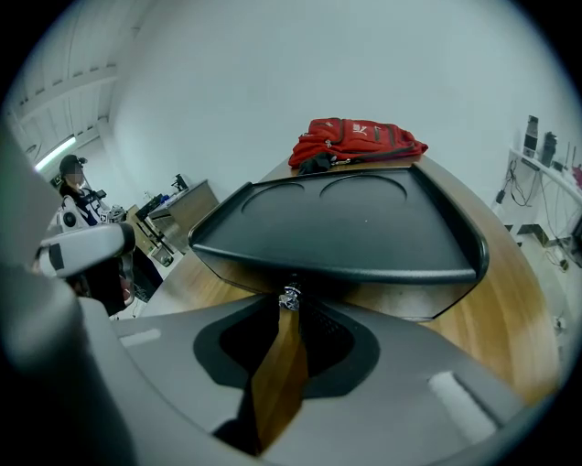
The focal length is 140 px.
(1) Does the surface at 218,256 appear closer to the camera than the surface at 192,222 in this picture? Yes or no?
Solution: Yes
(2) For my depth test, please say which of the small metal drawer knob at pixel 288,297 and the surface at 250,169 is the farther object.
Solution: surface at 250,169
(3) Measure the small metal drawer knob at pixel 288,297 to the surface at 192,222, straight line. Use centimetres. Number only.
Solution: 131.3
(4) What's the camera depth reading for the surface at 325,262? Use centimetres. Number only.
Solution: 9.4
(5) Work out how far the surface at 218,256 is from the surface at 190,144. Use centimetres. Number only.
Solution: 137.9
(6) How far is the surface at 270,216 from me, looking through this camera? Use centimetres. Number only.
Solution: 13.7
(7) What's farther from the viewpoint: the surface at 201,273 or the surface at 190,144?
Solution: surface at 190,144
